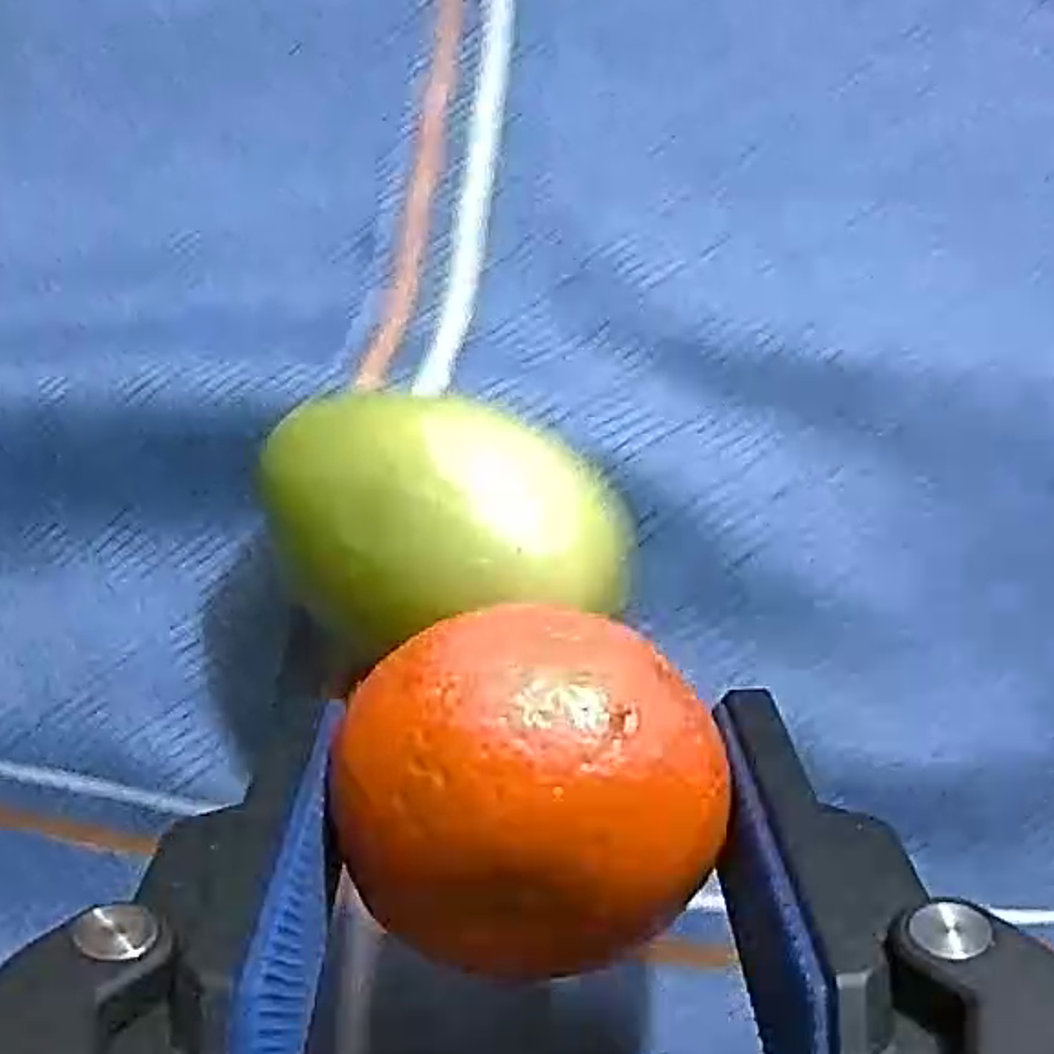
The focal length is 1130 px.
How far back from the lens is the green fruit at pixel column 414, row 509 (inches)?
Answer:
That's 5.3in.
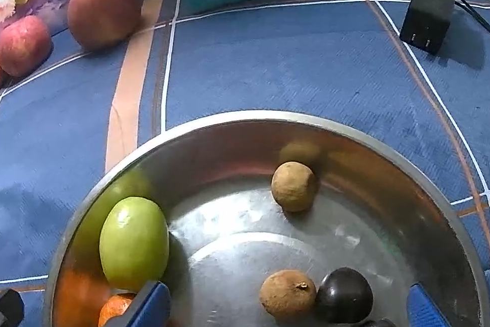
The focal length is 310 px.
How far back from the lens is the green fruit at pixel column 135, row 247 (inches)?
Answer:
That's 5.4in.
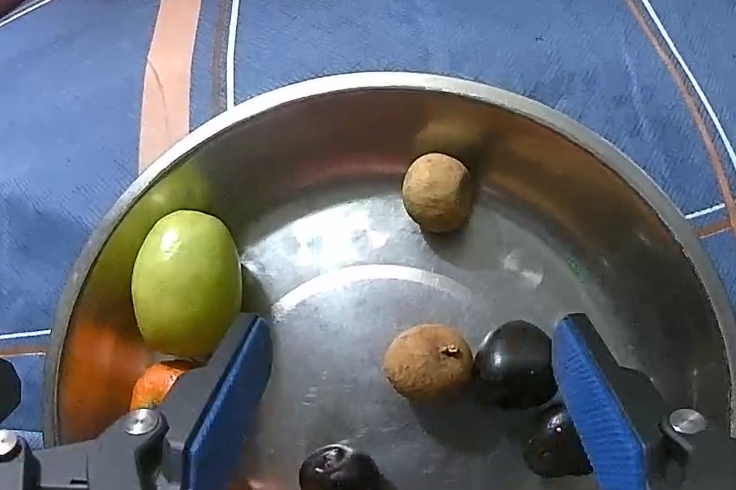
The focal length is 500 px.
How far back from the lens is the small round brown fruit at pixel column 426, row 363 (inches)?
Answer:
That's 5.6in.
